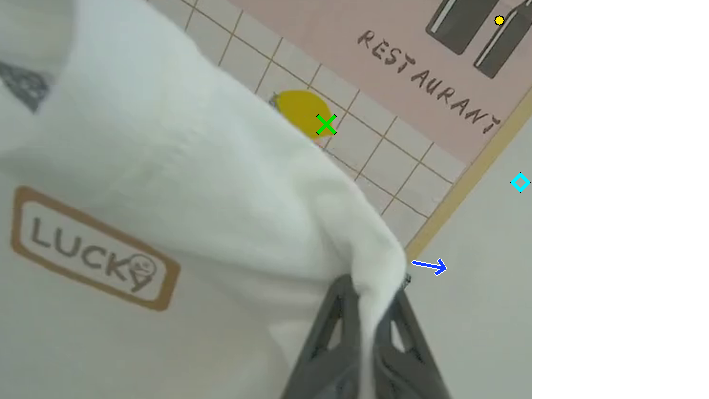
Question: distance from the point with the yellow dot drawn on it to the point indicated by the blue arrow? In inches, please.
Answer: 15.7 inches

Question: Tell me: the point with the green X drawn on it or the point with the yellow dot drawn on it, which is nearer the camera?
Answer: The point with the yellow dot drawn on it

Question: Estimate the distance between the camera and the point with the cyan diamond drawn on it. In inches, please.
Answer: 24.7 inches

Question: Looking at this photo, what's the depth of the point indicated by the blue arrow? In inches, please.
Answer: 27.9 inches

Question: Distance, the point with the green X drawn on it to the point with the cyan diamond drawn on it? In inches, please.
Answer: 12.5 inches

